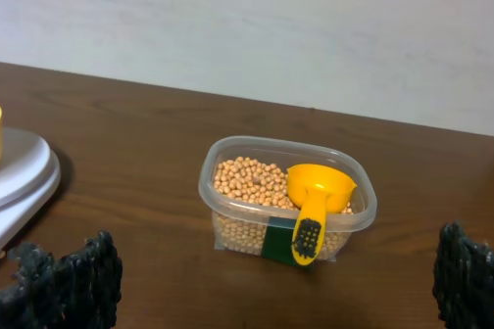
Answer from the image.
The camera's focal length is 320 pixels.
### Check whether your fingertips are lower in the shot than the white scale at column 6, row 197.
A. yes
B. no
A

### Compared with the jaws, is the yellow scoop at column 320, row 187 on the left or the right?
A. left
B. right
B

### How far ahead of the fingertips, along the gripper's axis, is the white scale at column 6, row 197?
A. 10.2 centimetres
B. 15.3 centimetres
B

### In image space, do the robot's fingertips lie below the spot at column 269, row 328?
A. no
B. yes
A

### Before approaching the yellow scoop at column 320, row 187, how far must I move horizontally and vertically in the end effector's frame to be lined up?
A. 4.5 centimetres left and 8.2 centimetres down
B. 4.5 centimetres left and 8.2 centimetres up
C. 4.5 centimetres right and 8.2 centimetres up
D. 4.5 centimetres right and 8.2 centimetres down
D

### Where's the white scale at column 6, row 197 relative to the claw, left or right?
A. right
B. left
B

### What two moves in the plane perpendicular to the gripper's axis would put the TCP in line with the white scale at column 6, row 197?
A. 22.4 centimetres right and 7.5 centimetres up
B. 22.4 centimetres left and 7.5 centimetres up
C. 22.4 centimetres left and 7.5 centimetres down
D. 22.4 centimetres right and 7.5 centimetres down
C

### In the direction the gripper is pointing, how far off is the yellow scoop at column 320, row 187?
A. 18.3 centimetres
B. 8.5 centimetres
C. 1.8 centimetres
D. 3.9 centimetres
A

